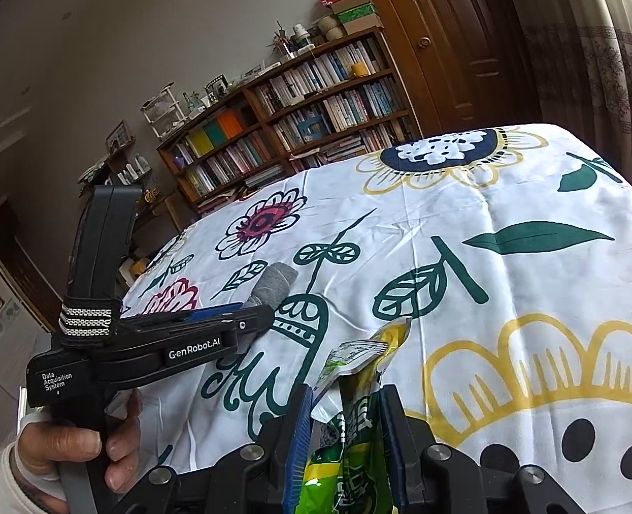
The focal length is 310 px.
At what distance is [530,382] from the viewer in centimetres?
11.3

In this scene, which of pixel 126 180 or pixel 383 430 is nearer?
pixel 383 430

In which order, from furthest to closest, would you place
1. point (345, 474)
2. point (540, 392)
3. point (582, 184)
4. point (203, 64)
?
point (203, 64) → point (582, 184) → point (540, 392) → point (345, 474)

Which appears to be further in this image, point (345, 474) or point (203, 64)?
point (203, 64)

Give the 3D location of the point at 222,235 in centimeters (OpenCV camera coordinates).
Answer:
(-14.6, -3.6, 47.3)

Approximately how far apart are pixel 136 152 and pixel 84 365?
2.712 m

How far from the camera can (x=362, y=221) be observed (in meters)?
0.303

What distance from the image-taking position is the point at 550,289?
0.145 m

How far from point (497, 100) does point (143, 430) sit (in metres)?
2.064

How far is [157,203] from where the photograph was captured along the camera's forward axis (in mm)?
1966

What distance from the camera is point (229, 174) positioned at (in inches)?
80.99

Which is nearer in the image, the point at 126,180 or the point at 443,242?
the point at 443,242

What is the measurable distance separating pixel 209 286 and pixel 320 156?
160.7 centimetres

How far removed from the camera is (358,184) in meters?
0.378

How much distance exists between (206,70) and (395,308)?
218.2cm

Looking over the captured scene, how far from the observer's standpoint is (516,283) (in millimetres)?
162

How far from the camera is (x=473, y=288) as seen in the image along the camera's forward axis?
175 mm

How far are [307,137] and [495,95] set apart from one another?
45.61 inches

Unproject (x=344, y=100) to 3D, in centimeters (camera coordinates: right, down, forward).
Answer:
(13.9, -89.4, 161.9)

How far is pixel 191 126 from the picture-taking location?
1.885 metres

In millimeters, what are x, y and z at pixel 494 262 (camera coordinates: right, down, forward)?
(117, 0, 183)

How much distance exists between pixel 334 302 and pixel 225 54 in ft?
6.850

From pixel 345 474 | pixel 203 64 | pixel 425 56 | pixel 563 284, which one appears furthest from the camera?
pixel 203 64
